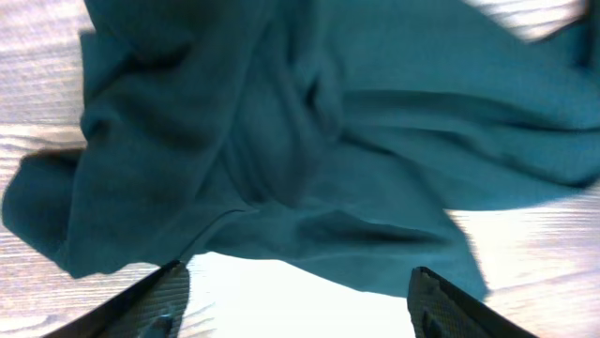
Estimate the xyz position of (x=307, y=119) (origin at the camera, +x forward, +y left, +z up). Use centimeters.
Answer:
(18.2, -0.4, 3.0)

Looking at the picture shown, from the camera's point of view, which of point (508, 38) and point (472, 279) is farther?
point (472, 279)

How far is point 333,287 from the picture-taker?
0.273 meters

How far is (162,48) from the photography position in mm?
161

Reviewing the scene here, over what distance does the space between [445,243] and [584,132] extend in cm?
11.5

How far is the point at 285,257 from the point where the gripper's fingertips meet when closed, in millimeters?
144

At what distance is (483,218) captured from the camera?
25.8 centimetres

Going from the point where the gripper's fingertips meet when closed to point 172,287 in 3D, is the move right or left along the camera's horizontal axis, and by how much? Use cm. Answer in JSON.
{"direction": "left", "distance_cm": 3.5}

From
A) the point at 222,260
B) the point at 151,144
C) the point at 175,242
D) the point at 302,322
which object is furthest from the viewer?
the point at 302,322

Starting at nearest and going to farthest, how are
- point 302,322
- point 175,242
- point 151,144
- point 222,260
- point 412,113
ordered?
point 151,144
point 412,113
point 175,242
point 222,260
point 302,322

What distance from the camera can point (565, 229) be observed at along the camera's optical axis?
0.274 m

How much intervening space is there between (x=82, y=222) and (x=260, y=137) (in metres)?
0.112

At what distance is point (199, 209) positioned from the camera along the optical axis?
19.8 cm

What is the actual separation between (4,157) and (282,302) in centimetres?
23.0

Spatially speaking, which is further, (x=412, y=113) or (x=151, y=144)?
(x=412, y=113)

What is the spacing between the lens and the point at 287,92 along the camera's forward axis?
0.572 feet

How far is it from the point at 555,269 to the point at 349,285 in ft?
0.707

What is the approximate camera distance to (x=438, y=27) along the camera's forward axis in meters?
0.173

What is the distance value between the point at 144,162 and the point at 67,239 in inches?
2.59

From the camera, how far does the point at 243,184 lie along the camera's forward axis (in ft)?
0.649

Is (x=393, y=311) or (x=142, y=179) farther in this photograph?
(x=393, y=311)

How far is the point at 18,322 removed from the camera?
251mm

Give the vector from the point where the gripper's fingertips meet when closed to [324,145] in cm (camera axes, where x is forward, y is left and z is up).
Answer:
(9.6, -1.5, 4.9)

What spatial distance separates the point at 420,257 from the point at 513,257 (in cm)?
12.1

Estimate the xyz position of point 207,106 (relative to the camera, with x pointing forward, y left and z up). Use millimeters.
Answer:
(165, 51, 35)

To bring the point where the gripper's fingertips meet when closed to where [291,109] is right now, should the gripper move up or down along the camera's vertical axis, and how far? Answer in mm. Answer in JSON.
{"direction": "up", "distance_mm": 69}

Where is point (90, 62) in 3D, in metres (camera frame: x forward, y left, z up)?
(0.167, 0.117, 0.060)
